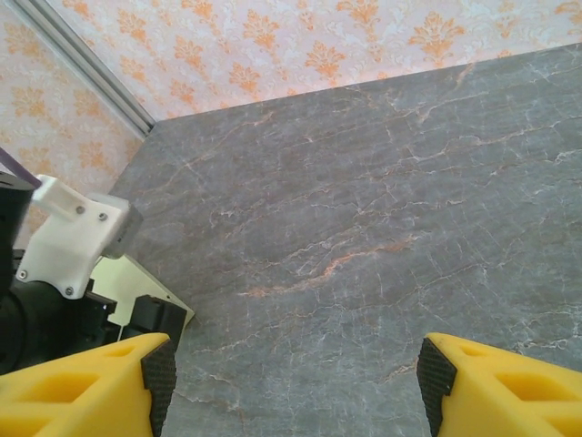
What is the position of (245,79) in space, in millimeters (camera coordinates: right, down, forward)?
(-77, -213, 557)

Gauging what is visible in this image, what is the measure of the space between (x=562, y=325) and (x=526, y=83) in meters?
0.25

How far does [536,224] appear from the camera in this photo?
27.4 cm

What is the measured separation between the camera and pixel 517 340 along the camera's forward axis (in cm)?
23.5

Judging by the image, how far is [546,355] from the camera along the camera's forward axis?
0.22m

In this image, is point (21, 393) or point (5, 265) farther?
point (5, 265)

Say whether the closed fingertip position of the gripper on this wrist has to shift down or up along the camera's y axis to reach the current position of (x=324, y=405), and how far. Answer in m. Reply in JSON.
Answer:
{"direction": "down", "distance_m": 0.107}

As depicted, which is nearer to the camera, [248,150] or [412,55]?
[412,55]

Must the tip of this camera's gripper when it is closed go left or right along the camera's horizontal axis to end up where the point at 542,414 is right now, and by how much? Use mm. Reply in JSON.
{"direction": "right", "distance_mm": 39}

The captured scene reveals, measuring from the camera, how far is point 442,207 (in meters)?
0.32

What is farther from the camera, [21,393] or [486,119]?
[486,119]

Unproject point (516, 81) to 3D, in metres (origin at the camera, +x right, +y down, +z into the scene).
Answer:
(0.230, -0.139, 0.366)

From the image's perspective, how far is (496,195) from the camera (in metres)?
0.30

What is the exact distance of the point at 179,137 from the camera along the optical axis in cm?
61.4

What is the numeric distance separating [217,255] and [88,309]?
173 mm

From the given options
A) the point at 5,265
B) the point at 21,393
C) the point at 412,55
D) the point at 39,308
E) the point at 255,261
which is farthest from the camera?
the point at 412,55

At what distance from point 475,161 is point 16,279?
38.0cm

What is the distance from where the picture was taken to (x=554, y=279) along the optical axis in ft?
0.81

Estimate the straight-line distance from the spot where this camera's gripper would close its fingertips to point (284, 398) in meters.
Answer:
0.22

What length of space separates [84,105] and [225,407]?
0.60 m

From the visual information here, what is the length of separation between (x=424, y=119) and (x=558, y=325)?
240 mm

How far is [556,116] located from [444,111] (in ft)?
0.34

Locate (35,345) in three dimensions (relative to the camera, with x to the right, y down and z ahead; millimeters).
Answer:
(-155, 78, 210)

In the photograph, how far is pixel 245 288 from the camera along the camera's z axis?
0.36 meters

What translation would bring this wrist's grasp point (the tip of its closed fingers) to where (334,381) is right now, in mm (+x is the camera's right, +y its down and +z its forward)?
(30, 91, 178)

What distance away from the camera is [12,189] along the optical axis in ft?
0.55

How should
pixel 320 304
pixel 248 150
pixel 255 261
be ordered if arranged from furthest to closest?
pixel 248 150
pixel 255 261
pixel 320 304
